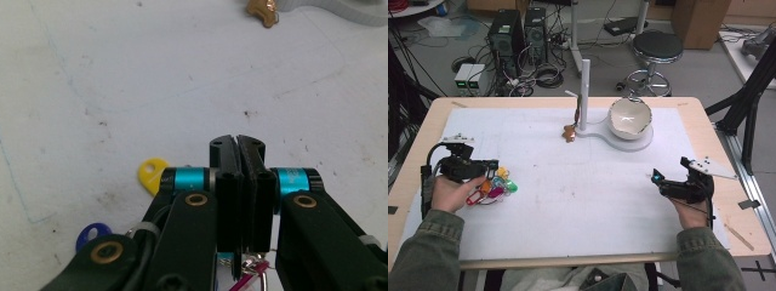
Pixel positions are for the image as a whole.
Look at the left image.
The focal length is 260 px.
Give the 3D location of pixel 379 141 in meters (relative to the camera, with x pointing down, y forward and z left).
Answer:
(-0.004, 0.239, -0.178)

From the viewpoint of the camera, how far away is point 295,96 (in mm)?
244

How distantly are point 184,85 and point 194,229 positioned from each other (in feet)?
0.580

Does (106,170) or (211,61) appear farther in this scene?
(211,61)

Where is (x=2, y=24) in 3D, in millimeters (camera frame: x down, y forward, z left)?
(-95, 215, 151)

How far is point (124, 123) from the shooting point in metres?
0.195

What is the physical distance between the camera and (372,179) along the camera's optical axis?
0.215 metres

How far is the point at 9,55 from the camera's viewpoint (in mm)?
203

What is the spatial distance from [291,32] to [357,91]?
0.323 feet

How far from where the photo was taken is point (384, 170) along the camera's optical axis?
0.732 feet

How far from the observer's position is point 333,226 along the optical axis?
0.196 ft

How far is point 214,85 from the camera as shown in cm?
23.0

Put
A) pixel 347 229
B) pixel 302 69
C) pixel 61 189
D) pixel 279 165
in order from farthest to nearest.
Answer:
pixel 302 69 → pixel 279 165 → pixel 61 189 → pixel 347 229

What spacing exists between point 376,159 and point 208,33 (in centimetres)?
19.9

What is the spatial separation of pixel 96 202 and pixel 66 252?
0.031 m

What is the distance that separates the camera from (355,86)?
10.69 inches

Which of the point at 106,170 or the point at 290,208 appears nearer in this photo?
the point at 290,208
